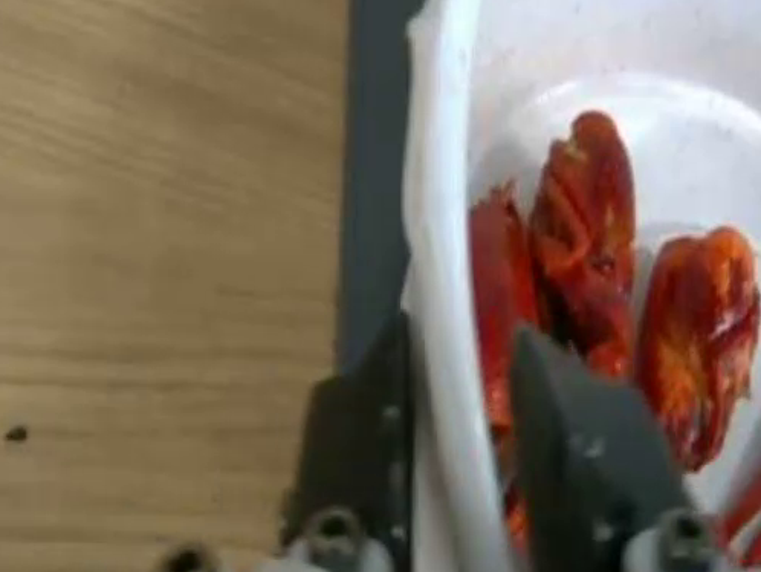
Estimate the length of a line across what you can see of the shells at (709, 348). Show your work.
Real size ≈ 2.8 cm
Edge pixels: (636, 333), (754, 357)
Apparent size = √((754 − 636)² + (357 − 333)²) = 120 px
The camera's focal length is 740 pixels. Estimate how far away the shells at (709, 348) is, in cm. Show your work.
Depth = focal length × real size ÷ apparent size = 740 × 2.8 ÷ 120 = 17.3 cm
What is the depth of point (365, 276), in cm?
18.4
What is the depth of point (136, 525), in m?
0.154
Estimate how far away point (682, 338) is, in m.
0.176
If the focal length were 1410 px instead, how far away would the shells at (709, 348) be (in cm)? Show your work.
Depth = focal length × real size ÷ apparent size = 1410 × 2.8 ÷ 120 = 32.9 cm
